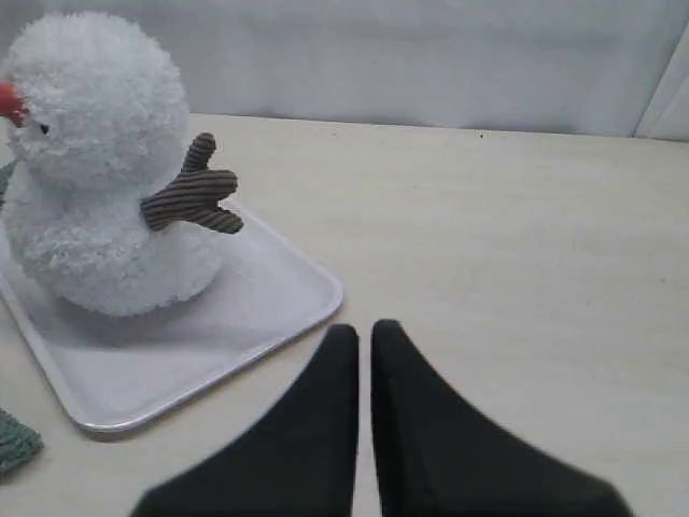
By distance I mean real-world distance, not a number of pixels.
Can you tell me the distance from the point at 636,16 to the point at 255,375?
589mm

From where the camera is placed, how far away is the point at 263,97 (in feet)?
2.263

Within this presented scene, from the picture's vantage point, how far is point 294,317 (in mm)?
383

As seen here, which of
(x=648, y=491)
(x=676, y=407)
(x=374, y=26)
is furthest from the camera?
(x=374, y=26)

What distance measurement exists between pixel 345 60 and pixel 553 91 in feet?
0.867

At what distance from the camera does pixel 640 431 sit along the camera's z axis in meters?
0.321

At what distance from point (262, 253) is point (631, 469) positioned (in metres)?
0.294

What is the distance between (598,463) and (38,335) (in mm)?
353

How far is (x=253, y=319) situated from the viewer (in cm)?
37.9

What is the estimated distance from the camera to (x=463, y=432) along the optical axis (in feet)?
0.232

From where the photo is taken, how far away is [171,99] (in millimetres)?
323

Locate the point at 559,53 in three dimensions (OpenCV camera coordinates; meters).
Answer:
(0.259, -0.220, 0.642)

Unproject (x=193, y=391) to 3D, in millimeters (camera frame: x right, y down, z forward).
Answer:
(-91, 94, 323)

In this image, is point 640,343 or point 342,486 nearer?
point 342,486

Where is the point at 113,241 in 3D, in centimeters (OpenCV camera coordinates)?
(-13.4, 0.3, 31.2)

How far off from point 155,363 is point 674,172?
581 mm

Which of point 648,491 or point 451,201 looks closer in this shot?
point 648,491

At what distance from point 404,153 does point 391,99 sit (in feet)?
0.351

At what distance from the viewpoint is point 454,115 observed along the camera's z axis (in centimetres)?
69.3

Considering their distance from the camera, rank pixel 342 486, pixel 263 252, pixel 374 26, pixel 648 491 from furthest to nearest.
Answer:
pixel 374 26 → pixel 263 252 → pixel 648 491 → pixel 342 486

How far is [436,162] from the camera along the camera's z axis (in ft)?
1.970

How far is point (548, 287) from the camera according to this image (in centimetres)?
42.7

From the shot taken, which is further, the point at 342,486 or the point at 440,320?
the point at 440,320
